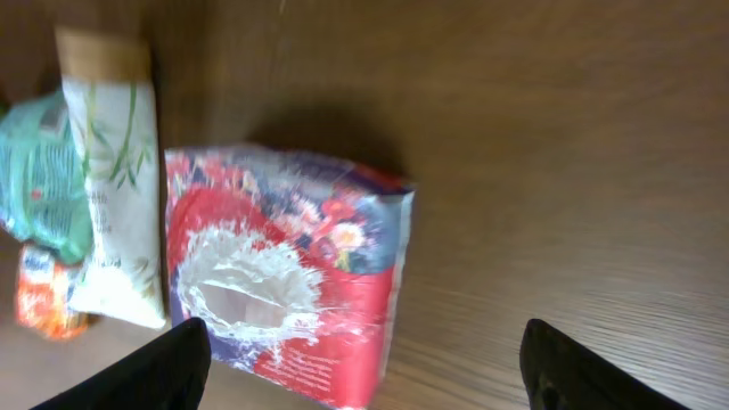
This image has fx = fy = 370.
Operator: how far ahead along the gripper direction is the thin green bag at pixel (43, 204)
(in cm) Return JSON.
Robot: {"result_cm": 15.3}
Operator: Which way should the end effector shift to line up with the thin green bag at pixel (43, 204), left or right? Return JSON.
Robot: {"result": "left"}
